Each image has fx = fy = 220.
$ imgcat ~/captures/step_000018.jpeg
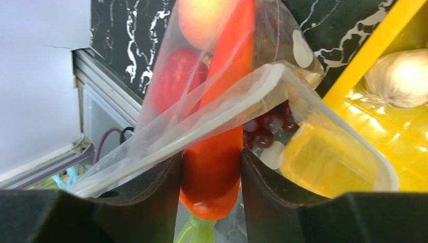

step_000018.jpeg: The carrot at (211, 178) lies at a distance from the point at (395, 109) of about 182 mm.
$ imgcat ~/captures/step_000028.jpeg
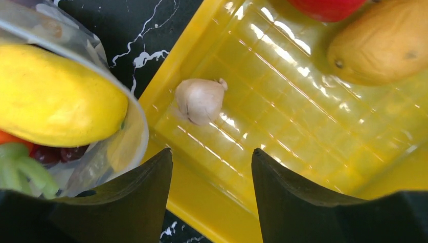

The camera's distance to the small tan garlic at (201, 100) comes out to 191 mm.
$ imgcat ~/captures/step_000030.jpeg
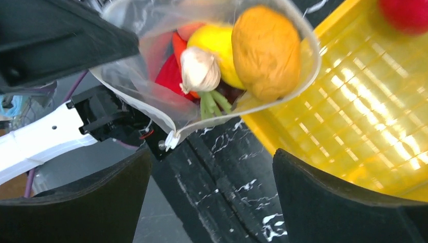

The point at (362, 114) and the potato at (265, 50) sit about 206 mm from each other.
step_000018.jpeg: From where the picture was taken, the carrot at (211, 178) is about 126 mm away.
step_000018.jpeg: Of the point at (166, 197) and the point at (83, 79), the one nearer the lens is the point at (166, 197).
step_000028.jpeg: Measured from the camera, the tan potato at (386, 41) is 143 mm away.
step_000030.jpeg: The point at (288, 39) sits 189 mm from the camera.
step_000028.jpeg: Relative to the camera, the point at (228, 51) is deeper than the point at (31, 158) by 52 mm.
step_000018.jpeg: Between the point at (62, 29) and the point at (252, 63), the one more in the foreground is the point at (252, 63).
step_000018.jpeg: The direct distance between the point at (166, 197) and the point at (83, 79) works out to 513 mm.
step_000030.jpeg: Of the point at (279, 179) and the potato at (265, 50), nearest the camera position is the point at (279, 179).
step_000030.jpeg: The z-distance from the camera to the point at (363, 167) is 308 mm.
